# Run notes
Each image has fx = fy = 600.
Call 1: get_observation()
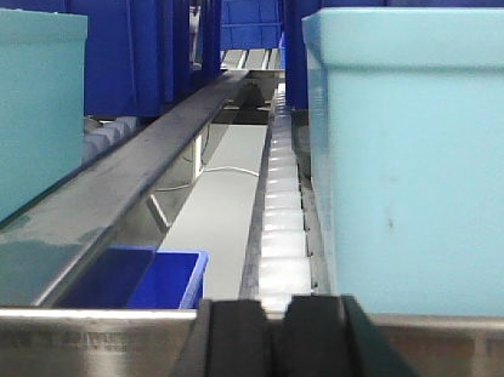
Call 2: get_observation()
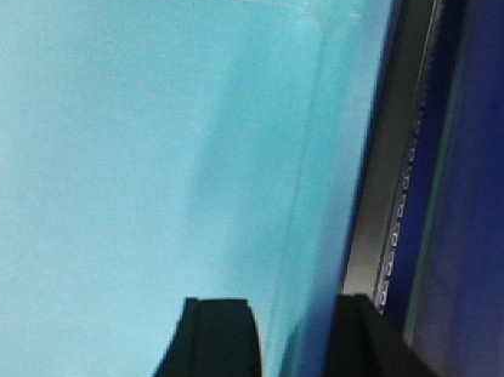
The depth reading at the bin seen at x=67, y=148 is 20.3 cm.
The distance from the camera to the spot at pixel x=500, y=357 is 18.0 cm.
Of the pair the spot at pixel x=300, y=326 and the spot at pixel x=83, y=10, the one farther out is the spot at pixel x=83, y=10.
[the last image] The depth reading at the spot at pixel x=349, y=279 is 26.0 cm.
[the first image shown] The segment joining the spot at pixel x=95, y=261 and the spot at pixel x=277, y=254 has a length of 9.7 cm.
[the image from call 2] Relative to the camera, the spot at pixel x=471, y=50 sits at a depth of 18.4 cm.
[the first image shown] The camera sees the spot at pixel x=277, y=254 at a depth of 31.8 cm.
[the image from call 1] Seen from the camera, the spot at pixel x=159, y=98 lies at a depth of 64.1 cm.
